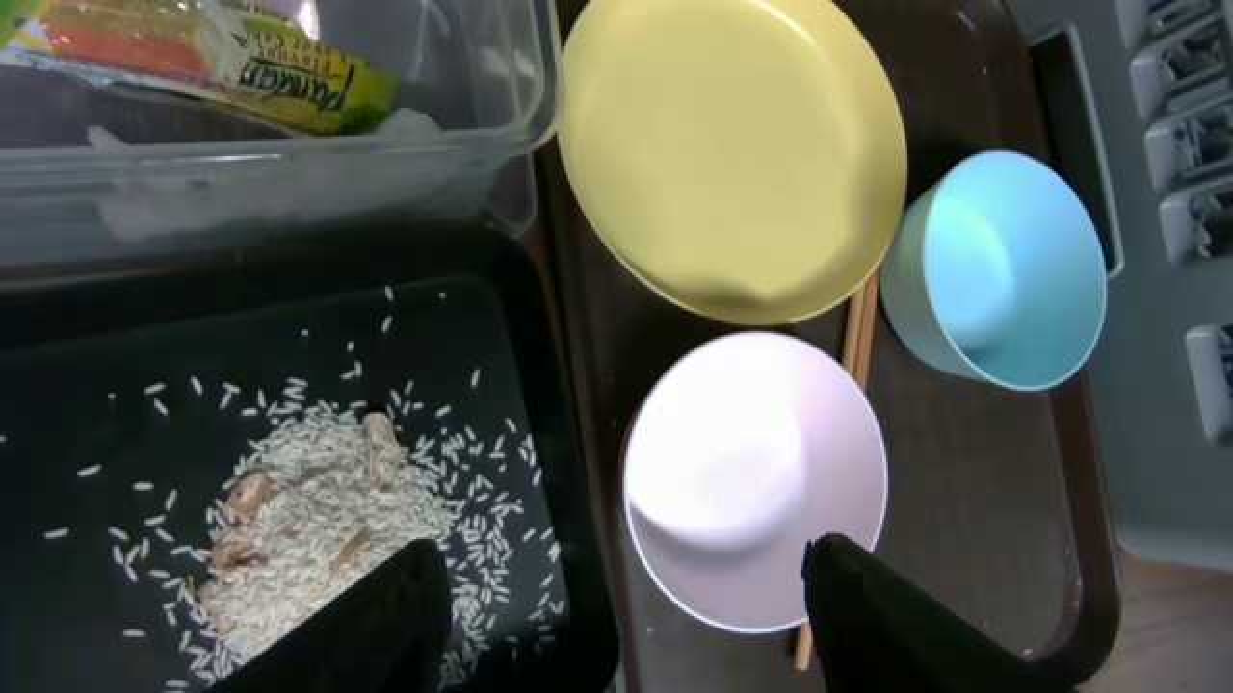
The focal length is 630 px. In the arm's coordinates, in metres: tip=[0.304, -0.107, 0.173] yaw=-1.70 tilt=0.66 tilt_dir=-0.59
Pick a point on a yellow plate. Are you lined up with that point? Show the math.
Yellow plate: at (734, 151)
Spot straight below the gripper: (480, 477)
Offset right in the image ≈ 0.120 m
Offset up in the image ≈ 0.160 m
Image right, in the arm's axes = (cos(yaw), sin(yaw)) = (cos(-1.70), sin(-1.70)) = (-0.129, -0.992)
Image up, in the arm's axes = (-sin(yaw), cos(yaw)) = (0.992, -0.129)
Move = offset right × image right + offset up × image up = 0.120 × (-0.129, -0.992) + 0.160 × (0.992, -0.129) = (0.143, -0.140) m
New position = tip + move = (0.304, -0.107) + (0.143, -0.140) = (0.447, -0.247) m
Length of the move = √(0.143² + (-0.140)²) = 0.200 m
Lined up (within 0.02 m)? 0.200 ≥ 0.02, so no
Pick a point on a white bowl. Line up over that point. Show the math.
White bowl: at (756, 453)
Spot straight below the gripper: (480, 477)
Offset right in the image ≈ 0.130 m
Offset up in the image ≈ 0.009 m
Image right, in the arm's axes = (cos(yaw), sin(yaw)) = (cos(-1.70), sin(-1.70)) = (-0.129, -0.992)
Image up, in the arm's axes = (-sin(yaw), cos(yaw)) = (0.992, -0.129)
Move = offset right × image right + offset up × image up = 0.130 × (-0.129, -0.992) + 0.009 × (0.992, -0.129) = (-0.008, -0.130) m
New position = tip + move = (0.304, -0.107) + (-0.008, -0.130) = (0.296, -0.237) m
Length of the move = √((-0.008)² + (-0.130)²) = 0.130 m
Lined up to begin with (within 0.02 m)? 0.130 ≥ 0.02, so no
